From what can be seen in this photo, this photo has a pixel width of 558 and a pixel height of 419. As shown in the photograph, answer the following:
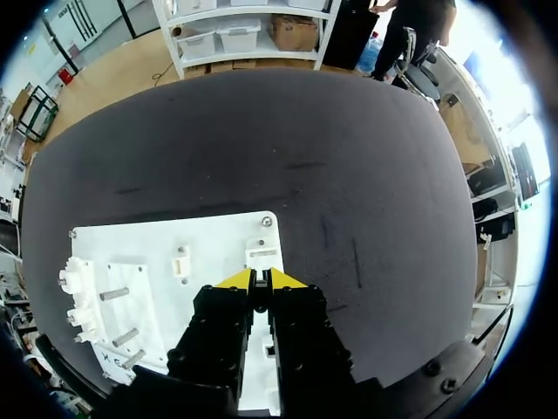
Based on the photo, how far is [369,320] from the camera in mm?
162

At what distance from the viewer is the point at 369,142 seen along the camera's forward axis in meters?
0.21

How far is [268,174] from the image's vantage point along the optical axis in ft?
0.63

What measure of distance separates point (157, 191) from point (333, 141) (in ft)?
0.71

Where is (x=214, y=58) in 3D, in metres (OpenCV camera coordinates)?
(-0.385, -1.020, 0.957)

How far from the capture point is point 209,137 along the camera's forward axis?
0.654 ft

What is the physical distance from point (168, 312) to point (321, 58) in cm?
155.0

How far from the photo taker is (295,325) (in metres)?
0.07

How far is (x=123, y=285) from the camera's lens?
14.0 centimetres

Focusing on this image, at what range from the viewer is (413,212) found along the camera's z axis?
197 millimetres

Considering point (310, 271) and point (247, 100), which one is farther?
point (247, 100)

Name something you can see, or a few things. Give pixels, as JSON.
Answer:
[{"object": "small dark USB connector", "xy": [260, 302]}]

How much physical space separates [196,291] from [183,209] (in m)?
0.08

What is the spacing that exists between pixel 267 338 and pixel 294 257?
87 millimetres

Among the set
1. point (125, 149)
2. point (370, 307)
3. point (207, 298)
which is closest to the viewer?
point (207, 298)

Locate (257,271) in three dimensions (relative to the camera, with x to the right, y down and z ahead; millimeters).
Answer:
(-9, 53, 140)

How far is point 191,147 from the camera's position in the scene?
0.20 m

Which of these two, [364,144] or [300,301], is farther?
[364,144]
